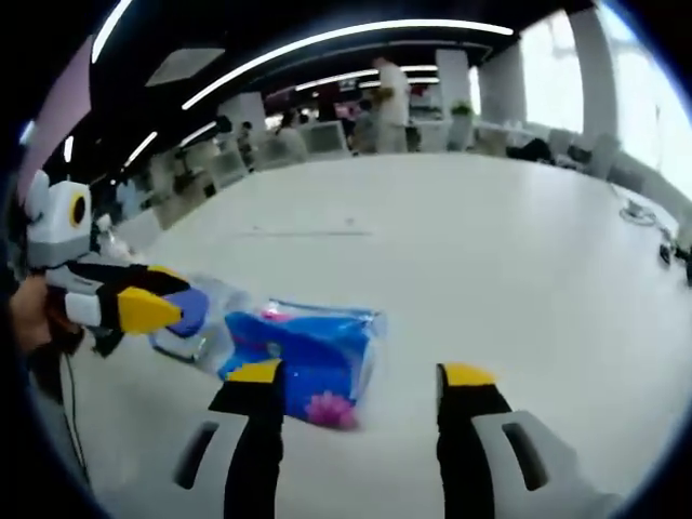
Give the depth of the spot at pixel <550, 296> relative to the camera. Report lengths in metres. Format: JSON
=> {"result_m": 0.18}
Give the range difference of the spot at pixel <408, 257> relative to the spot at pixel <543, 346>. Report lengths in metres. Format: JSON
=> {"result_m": 0.13}
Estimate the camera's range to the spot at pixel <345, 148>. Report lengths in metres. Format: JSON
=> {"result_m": 2.08}
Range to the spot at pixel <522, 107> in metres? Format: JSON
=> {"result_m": 2.41}
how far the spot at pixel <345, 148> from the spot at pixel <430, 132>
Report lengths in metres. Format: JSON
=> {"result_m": 1.12}
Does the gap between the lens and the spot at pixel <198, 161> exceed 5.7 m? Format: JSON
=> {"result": false}
